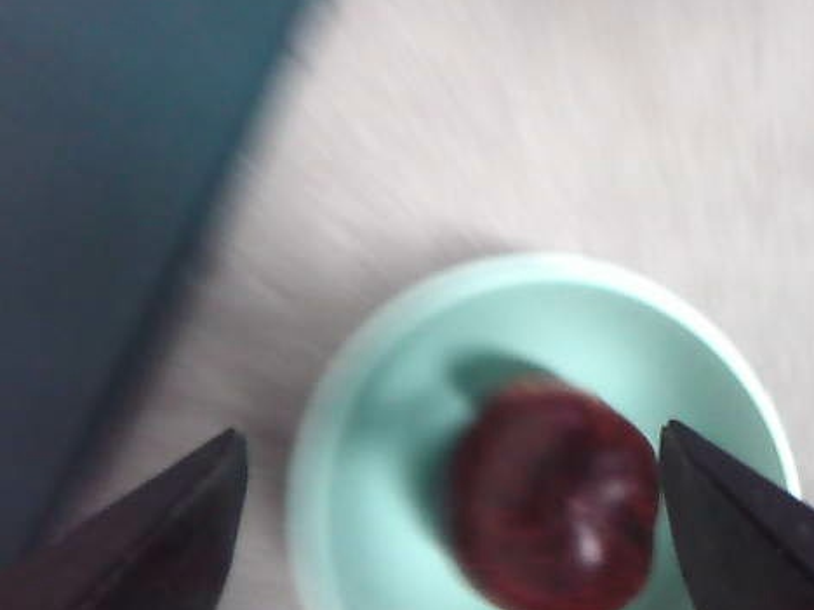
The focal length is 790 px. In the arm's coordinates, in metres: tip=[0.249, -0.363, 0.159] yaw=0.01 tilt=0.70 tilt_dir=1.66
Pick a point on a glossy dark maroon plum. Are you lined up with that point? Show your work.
Glossy dark maroon plum: at (553, 487)
Going straight down, the gripper lands at: (481, 479)
Error right in the picture ≈ 0.017 m
Error up in the picture ≈ -0.002 m
Picture right, in the arm's axes = (cos(yaw), sin(yaw)) = (cos(0.01), sin(0.01)) = (1.000, 0.010)
Picture up, in the arm's axes = (-sin(yaw), cos(yaw)) = (-0.010, 1.000)
Move = error right × picture right + error up × picture up = 0.017 × (1.000, 0.010) + (-0.002) × (-0.010, 1.000) = (0.017, -0.002) m
Target = tip + move = (0.249, -0.363) + (0.017, -0.002) = (0.266, -0.365) m
Distance to move = √(0.017² + (-0.002)²) = 0.017 m
Lined up (within 0.02 m)? 0.017 < 0.02, so yes
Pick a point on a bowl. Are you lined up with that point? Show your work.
Bowl: at (421, 405)
Going straight down, the gripper lands at: (481, 479)
Error right in the picture ≈ -0.020 m
Error up in the picture ≈ 0.024 m
Picture right, in the arm's axes = (cos(yaw), sin(yaw)) = (cos(0.01), sin(0.01)) = (1.000, 0.010)
Picture up, in the arm's axes = (-sin(yaw), cos(yaw)) = (-0.010, 1.000)
Move = error right × picture right + error up × picture up = -0.020 × (1.000, 0.010) + 0.024 × (-0.010, 1.000) = (-0.020, 0.024) m
Target = tip + move = (0.249, -0.363) + (-0.020, 0.024) = (0.229, -0.339) m
Distance to move = √((-0.020)² + 0.024²) = 0.031 m
Lined up (within 0.02 m)? 0.031 ≥ 0.02, so no
